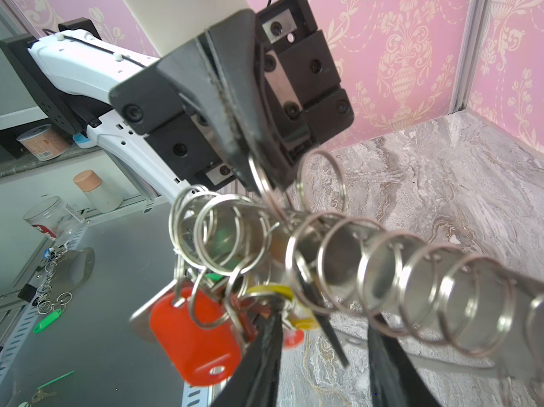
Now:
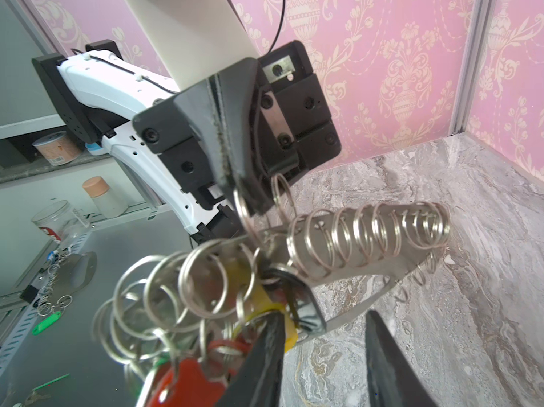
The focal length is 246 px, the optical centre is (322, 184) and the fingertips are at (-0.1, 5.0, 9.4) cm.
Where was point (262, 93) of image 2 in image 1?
[264, 51]
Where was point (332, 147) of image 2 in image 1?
[344, 116]
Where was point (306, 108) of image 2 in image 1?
[313, 72]
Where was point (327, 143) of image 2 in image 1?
[338, 112]
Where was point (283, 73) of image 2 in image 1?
[284, 32]
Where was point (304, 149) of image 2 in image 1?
[313, 121]
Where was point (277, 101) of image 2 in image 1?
[280, 63]
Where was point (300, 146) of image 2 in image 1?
[309, 117]
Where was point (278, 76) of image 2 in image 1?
[278, 35]
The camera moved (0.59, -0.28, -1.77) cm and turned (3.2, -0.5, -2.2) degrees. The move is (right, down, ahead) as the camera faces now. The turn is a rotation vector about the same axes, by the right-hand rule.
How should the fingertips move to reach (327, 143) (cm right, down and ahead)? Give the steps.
Match in image 1: (338, 112)
Lens distortion: small, but non-square pixels can throw off triangulation
Depth ≈ 15.7 cm
Right of the camera = (x - centre x) × depth / focal length = (327 - 322) × 15.7 / 246 = 0.3 cm
Down from the camera = (y - centre y) × depth / focal length = (143 - 184) × 15.7 / 246 = -2.6 cm
From the fingertips = (right, down, depth) - fingertips = (0.3, -2.6, 15.7) - (-0.1, 5.0, 9.4) = (0.4, -7.6, 6.3) cm
Would closing now pinch that exact spot? no
